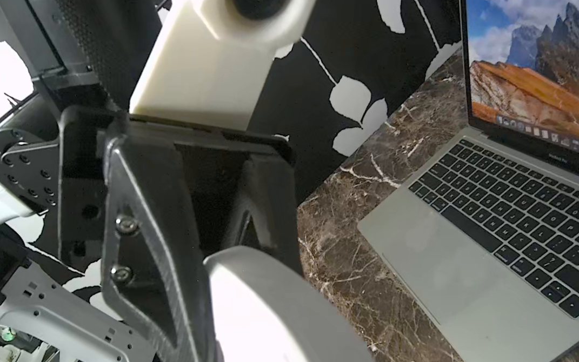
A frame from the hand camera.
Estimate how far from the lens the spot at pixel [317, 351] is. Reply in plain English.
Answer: From where the picture was taken, the spot at pixel [317, 351] is about 0.065 m away.
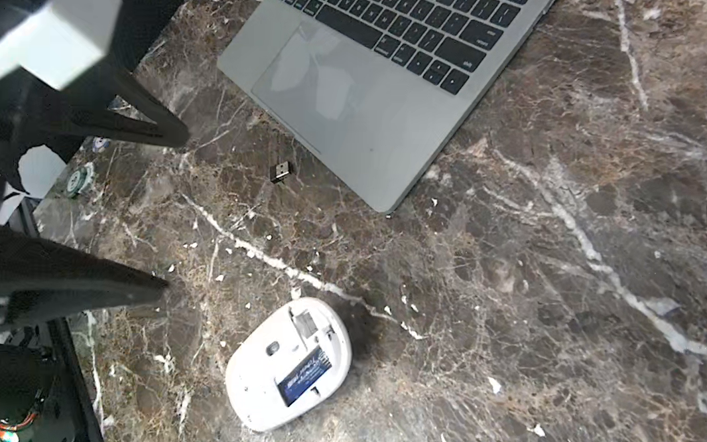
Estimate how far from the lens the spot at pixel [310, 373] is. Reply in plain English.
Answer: From where the picture was taken, the spot at pixel [310, 373] is about 0.271 m away.
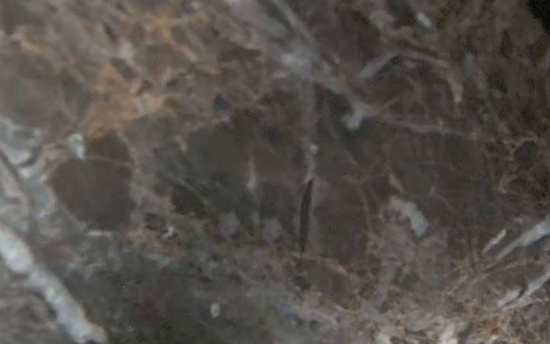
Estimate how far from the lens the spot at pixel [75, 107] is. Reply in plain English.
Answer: From where the picture was taken, the spot at pixel [75, 107] is about 0.079 m away.
